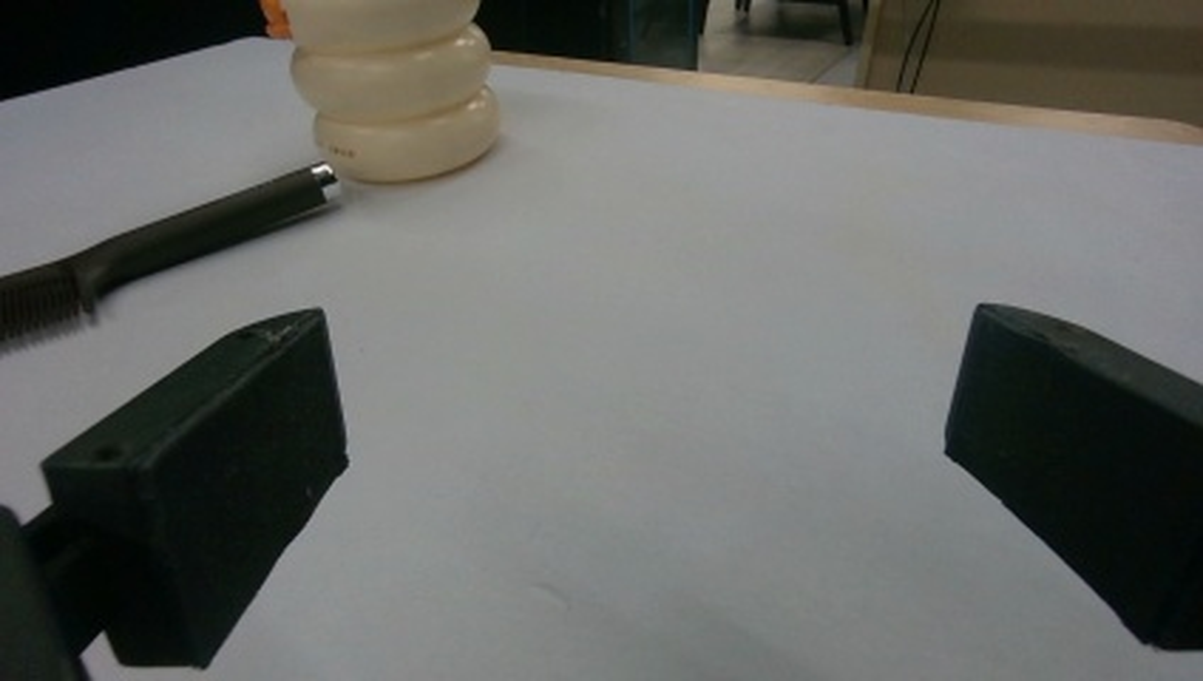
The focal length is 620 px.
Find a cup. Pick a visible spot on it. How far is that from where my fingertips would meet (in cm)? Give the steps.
Where the fingertips would meet: pixel (649, 376), depth ≈ 11.2 cm
Cup: pixel (392, 86), depth ≈ 29.3 cm
Ahead = object depth - fingertip depth = 29.3 - 11.2 = 18.1 cm
Right of the fingertips ≈ -10.8 cm
Down from the fingertips ≈ -12.7 cm
Straight-line distance = √(ahead² + right² + down²) = √(18.1² + (-10.8)² + (-12.7)²) = 24.6 cm
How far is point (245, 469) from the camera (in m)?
0.068
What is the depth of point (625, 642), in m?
0.131
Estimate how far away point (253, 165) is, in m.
0.364
